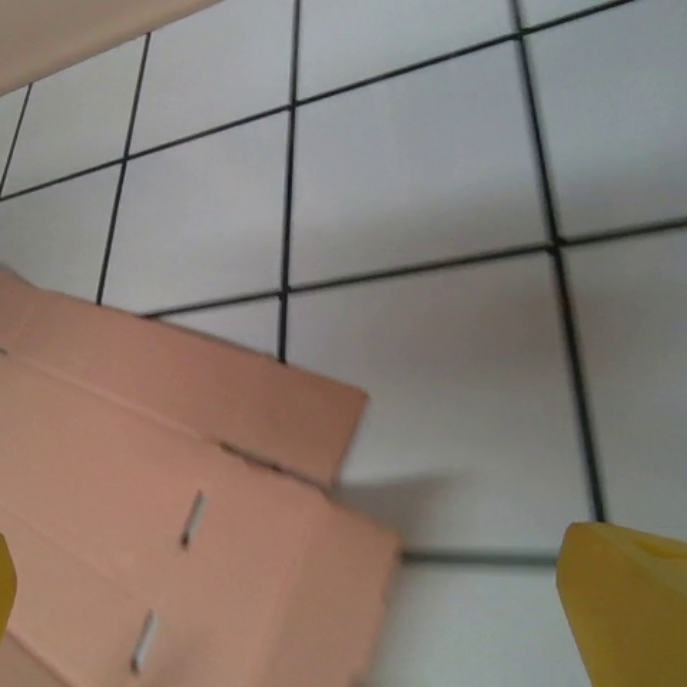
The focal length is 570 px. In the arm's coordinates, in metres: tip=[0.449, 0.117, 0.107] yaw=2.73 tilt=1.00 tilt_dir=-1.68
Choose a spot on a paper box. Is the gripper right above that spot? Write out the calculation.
Paper box: pixel (150, 464)
Spot straight below the gripper: (412, 592)
Error right in the image ≈ -0.099 m
Error up in the image ≈ 0.051 m
Image right, in the arm's axes = (cos(yaw), sin(yaw)) = (cos(2.73), sin(2.73)) = (-0.916, 0.400)
Image up, in the arm's axes = (-sin(yaw), cos(yaw)) = (-0.400, -0.916)
Move = error right * image right + error up * image up = -0.099 * (-0.916, 0.400) + 0.051 * (-0.400, -0.916) = (0.070, -0.086) m
New position = tip + move = (0.449, 0.117) + (0.070, -0.086) = (0.519, 0.031) m
Length of the move = sqrt(0.070^2 + (-0.086)^2) = 0.111 m
Lined up (within 0.02 m)? 0.111 >= 0.02, so no
